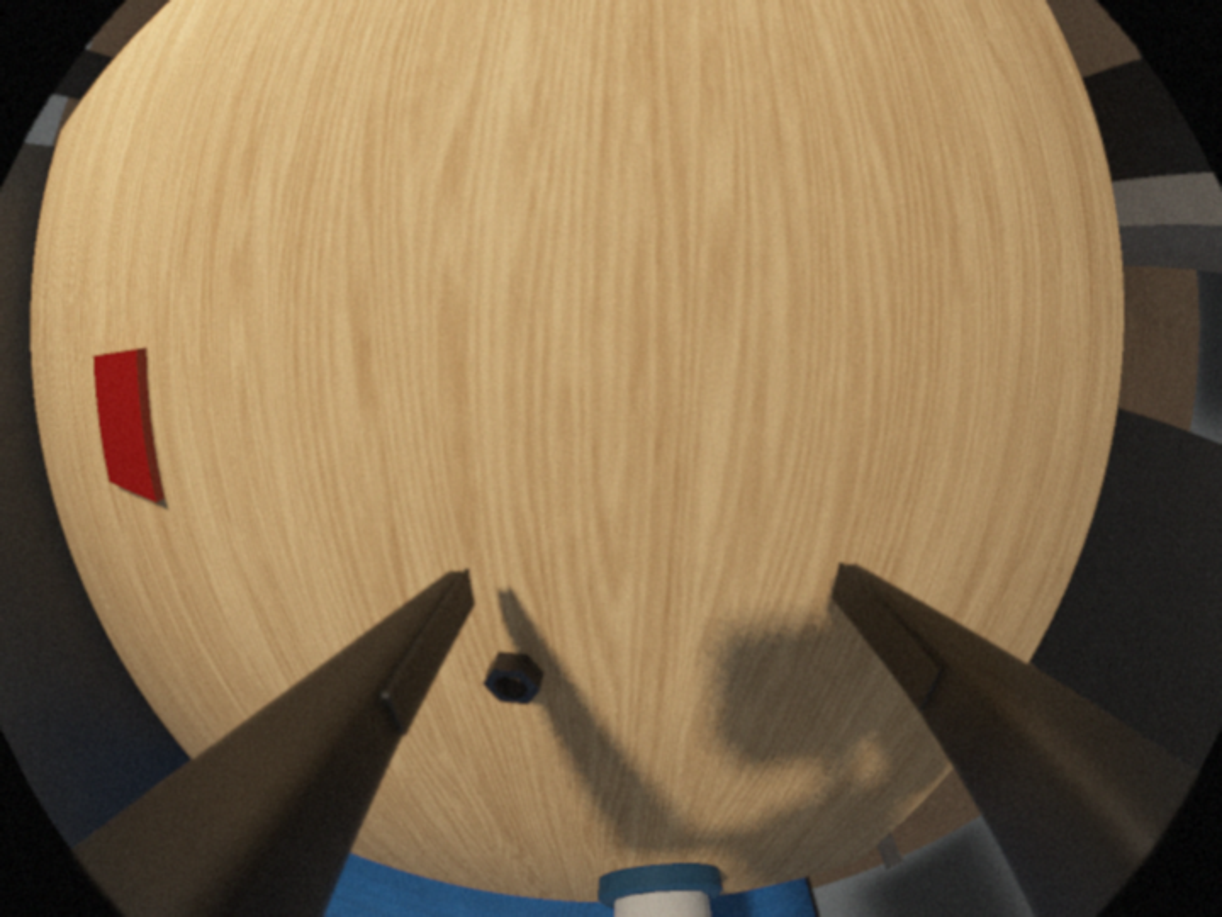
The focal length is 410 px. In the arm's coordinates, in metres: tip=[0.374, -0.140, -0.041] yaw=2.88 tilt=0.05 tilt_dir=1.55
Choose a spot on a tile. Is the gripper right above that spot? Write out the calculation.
Tile: pixel (148, 445)
Where the gripper would land: (655, 560)
Gap right in the picture ≈ -0.204 m
Gap up in the picture ≈ 0.036 m
Picture right, in the arm's axes = (cos(yaw), sin(yaw)) = (cos(2.88), sin(2.88)) = (-0.966, 0.259)
Picture up, in the arm's axes = (-sin(yaw), cos(yaw)) = (-0.259, -0.966)
Move = gap right * picture right + gap up * picture up = -0.204 * (-0.966, 0.259) + 0.036 * (-0.259, -0.966) = (0.188, -0.088) m
New position = tip + move = (0.374, -0.140) + (0.188, -0.088) = (0.562, -0.228) m
Distance to move = sqrt(0.188^2 + (-0.088)^2) = 0.208 m
Lined up (within 0.02 m)? 0.208 >= 0.02, so no
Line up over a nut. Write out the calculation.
Nut: pixel (513, 686)
Where the gripper would land: (655, 560)
Gap right in the picture ≈ -0.043 m
Gap up in the picture ≈ -0.048 m
Picture right, in the arm's axes = (cos(yaw), sin(yaw)) = (cos(2.88), sin(2.88)) = (-0.966, 0.259)
Picture up, in the arm's axes = (-sin(yaw), cos(yaw)) = (-0.259, -0.966)
Move = gap right * picture right + gap up * picture up = -0.043 * (-0.966, 0.259) + (-0.048) * (-0.259, -0.966) = (0.054, 0.035) m
New position = tip + move = (0.374, -0.140) + (0.054, 0.035) = (0.428, -0.105) m
Distance to move = sqrt(0.054^2 + 0.035^2) = 0.064 m
Lined up before the move (within 0.02 m)? 0.064 >= 0.02, so no
